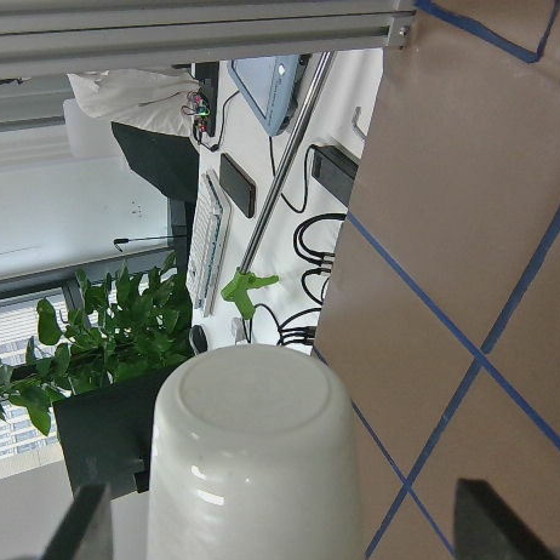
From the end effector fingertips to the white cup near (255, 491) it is 0.9 in.
